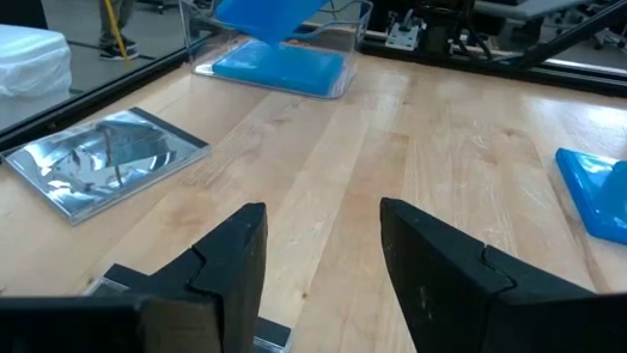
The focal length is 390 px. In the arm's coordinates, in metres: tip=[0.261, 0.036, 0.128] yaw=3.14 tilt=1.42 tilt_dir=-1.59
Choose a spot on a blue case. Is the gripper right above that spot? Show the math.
Blue case: at (615, 187)
Going straight down, the gripper lands: below the picture
Gap right in the picture ≈ 0.302 m
Gap up in the picture ≈ 0.201 m
Picture right, in the arm's axes = (cos(yaw), sin(yaw)) = (cos(3.14), sin(3.14)) = (-1.000, 0.002)
Picture up, in the arm's axes = (-sin(yaw), cos(yaw)) = (-0.002, -1.000)
Move = gap right × picture right + gap up × picture up = 0.302 × (-1.000, 0.002) + 0.201 × (-0.002, -1.000) = (-0.302, -0.200) m
Goal = tip + move = (0.261, 0.036) + (-0.302, -0.200) = (-0.041, -0.164) m
Length of the move = √((-0.302)² + (-0.200)²) = 0.362 m
Lined up (within 0.02 m)? 0.362 ≥ 0.02, so no
